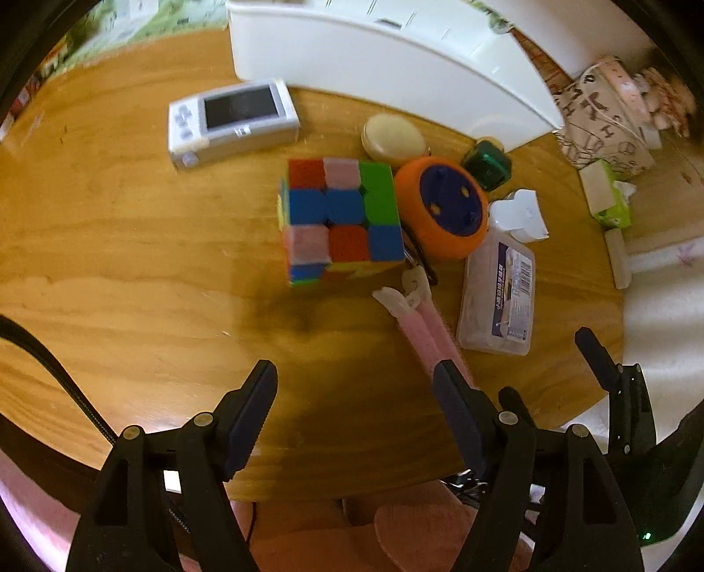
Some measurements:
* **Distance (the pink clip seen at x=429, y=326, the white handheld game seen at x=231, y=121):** 180mm.
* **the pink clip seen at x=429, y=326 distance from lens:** 159mm.
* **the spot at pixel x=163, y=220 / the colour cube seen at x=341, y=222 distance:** 120mm.
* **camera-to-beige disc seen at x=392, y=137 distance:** 176mm.
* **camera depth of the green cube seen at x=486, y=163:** 184mm.
